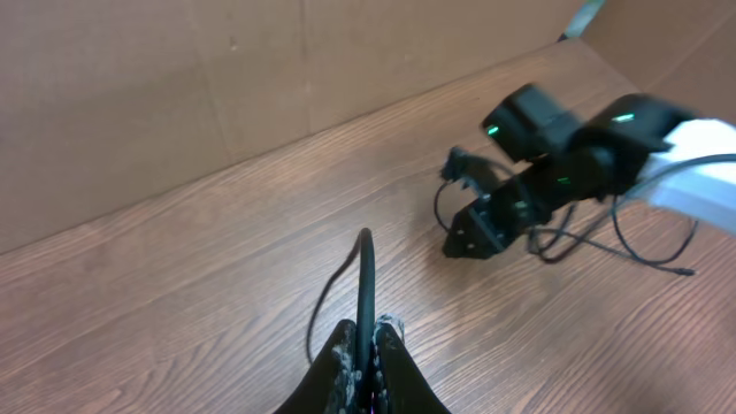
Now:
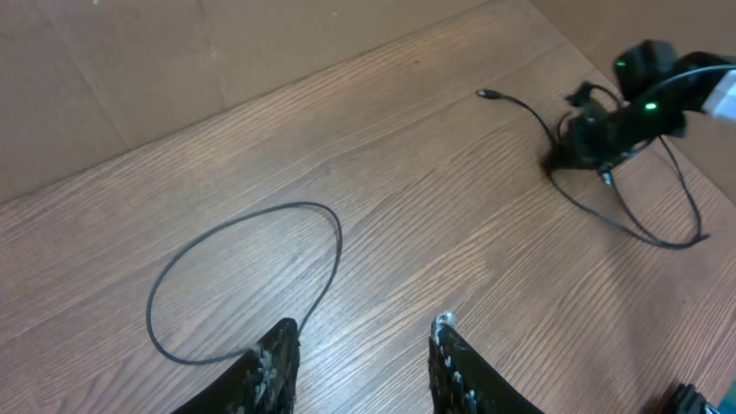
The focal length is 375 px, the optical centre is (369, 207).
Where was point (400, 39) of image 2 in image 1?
[463, 78]
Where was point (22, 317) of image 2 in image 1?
[148, 291]
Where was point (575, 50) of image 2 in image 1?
[633, 88]
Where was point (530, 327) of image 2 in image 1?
[584, 346]
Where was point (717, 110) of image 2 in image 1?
moved
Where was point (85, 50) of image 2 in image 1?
[220, 83]
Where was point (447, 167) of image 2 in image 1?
hidden
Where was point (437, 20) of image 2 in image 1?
[497, 61]
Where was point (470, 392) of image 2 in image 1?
on the gripper
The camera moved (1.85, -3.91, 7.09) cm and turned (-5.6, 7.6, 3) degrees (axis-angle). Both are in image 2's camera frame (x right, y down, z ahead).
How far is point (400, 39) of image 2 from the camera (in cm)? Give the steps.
Same point in image 1: (463, 78)
Lens distortion: small
Without the rotation = (463, 78) rotated by (5.6, -7.6, -3) degrees = (406, 35)
Shift in x = 406 − 400 = 6 px, too small to triangulate
Estimated depth ≈ 73.5 cm
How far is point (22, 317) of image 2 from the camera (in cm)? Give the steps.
Same point in image 1: (148, 291)
Lens distortion: small
Without the rotation = (148, 291) rotated by (5.6, -7.6, -3) degrees = (84, 273)
Shift in x = 84 − 22 = 62 px
Pixels from centre = 84 − 369 = -285 px
Depth = (focal length × move right − pixels from centre × move ahead) / shift = (375 × 1.85 − (-285) × 7.09) / 62 = (693.75 − (-2020.65)) / 62 = 2714.4 / 62 = 43.8 cm
